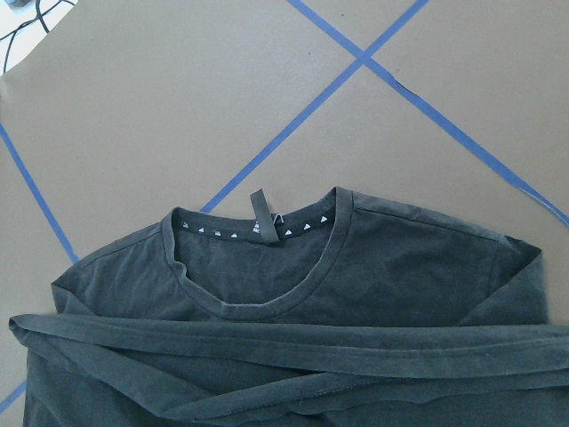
Let me know the depth of the point at <335, 91>.
(a) 33.5 in
(b) 17.0 in
(c) 8.6 in
Answer: b
Tell me if the point at <345, 160> is nearer to the camera than 20 in.
(a) No
(b) Yes
Answer: b
Estimate how far the point at <482, 228> lies from the point at <335, 91> in the physical scene.
(a) 13.2 in
(b) 7.8 in
(c) 2.8 in
(d) 4.7 in
Answer: b
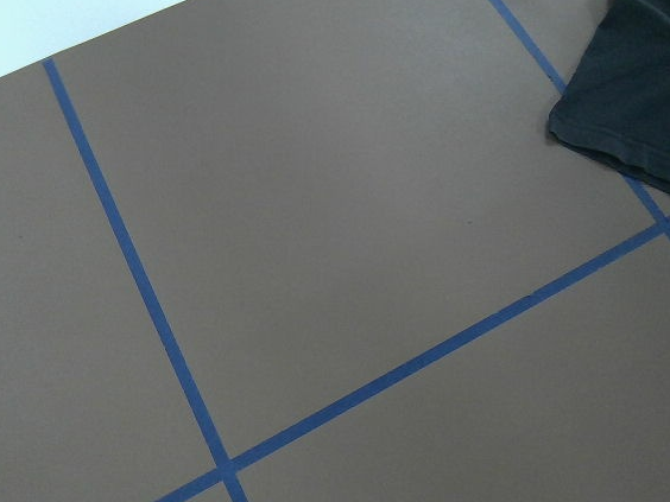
Let me know the depth of the point at <121, 337>.
(a) 17.1 in
(b) 8.3 in
Answer: a
Tell me if the point at <460, 348> is nearer to the camera than 26 in.
(a) No
(b) Yes
Answer: b
Estimate how far the point at <519, 445> lies from the point at <460, 348> in the physical scene.
(a) 1.7 in
(b) 11.9 in
(c) 6.2 in
(d) 3.2 in
Answer: d
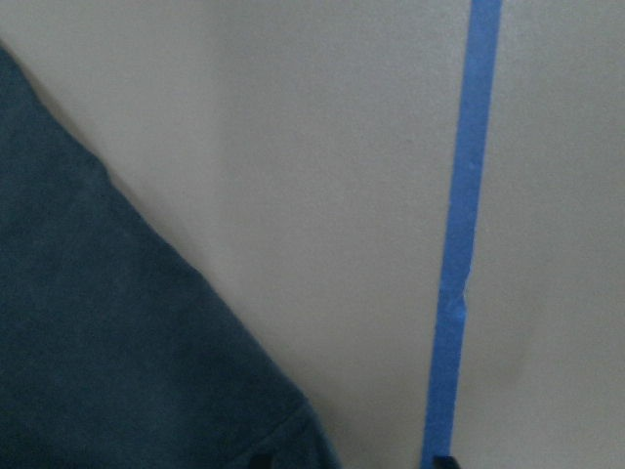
Let me know the depth of the point at <386, 224>.
(a) 9.1 in
(b) 6.4 in
Answer: b
Tell me if the point at <553, 226> is nearer to the camera than 2.9 in.
(a) No
(b) Yes
Answer: a
Estimate how far the point at <246, 341> lies from the point at <119, 324> in the physical scene.
(a) 1.0 in
(b) 0.7 in
(c) 2.0 in
(d) 1.4 in
Answer: c
